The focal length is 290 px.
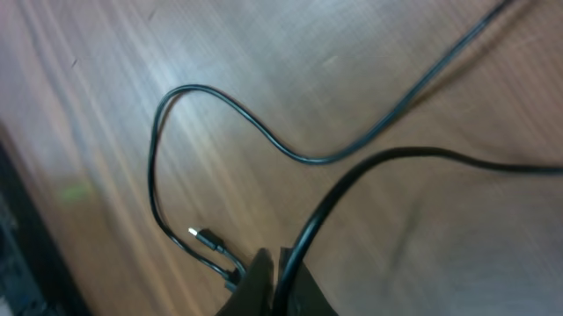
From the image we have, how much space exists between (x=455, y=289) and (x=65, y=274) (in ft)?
1.04

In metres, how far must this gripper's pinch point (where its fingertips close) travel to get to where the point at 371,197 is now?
0.07

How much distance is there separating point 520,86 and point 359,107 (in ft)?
0.21

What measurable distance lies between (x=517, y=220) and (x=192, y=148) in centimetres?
17.5

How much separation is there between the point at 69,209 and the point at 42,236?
50 mm

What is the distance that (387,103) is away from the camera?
135mm

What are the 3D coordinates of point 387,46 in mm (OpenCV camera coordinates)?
(50, -51, 131)

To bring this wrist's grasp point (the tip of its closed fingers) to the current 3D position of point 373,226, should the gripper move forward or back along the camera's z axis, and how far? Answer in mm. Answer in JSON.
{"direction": "forward", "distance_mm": 52}

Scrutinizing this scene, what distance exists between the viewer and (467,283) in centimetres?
13.4

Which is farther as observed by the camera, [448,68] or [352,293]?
[352,293]

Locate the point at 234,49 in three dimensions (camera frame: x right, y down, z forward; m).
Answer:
(-0.025, -0.061, 0.162)

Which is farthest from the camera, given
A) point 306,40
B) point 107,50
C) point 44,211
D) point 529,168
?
point 44,211

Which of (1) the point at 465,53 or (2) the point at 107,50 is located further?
(2) the point at 107,50

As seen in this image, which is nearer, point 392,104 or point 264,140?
point 392,104

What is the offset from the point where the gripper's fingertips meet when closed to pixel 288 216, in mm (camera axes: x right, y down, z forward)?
(6, -1, 71)

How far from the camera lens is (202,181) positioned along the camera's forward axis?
0.611 feet

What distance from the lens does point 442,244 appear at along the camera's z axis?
0.14 m

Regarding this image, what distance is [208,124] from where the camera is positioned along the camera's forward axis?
17.7 centimetres

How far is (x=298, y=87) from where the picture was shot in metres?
0.15

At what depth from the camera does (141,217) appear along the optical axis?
0.21m

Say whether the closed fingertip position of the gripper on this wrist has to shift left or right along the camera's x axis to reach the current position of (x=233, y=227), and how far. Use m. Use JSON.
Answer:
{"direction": "left", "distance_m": 0.029}

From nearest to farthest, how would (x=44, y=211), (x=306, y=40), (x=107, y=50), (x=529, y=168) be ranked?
(x=529, y=168), (x=306, y=40), (x=107, y=50), (x=44, y=211)

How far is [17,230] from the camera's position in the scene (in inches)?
10.15

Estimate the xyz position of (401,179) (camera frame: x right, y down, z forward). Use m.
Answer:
(0.060, 0.011, 0.138)

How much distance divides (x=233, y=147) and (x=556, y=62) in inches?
5.96

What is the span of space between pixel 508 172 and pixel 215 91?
0.15 m

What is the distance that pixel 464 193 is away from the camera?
0.13 m
